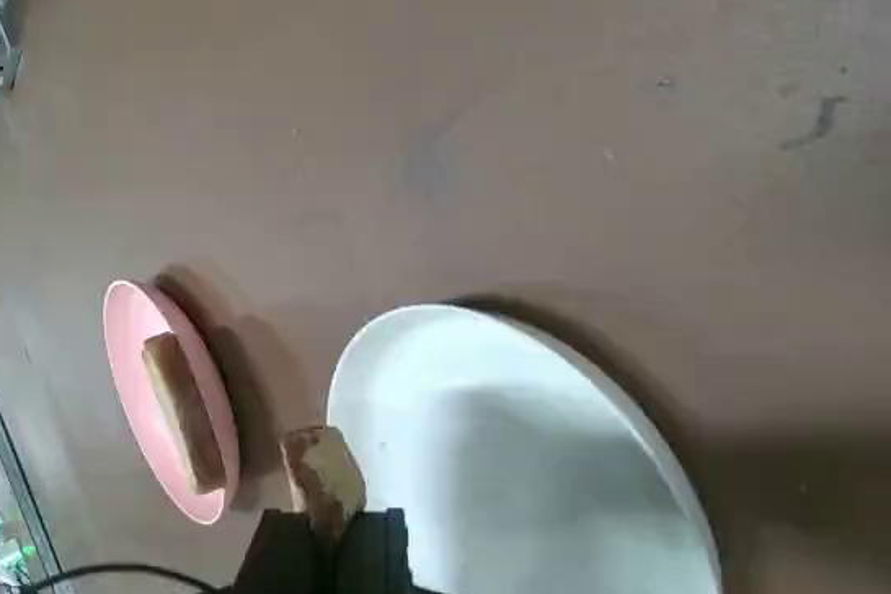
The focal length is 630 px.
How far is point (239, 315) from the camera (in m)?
0.392
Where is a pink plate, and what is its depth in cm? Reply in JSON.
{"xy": [137, 325], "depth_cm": 51.5}
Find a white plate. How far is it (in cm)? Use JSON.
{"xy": [549, 501], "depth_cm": 23.2}
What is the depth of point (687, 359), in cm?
18.0
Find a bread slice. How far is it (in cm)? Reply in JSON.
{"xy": [175, 385], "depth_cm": 37.3}
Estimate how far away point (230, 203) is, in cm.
35.8
